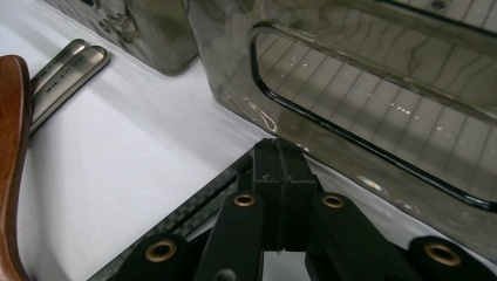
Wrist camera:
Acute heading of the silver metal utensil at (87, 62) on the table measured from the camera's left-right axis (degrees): 57 deg
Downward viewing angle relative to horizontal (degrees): 63 deg
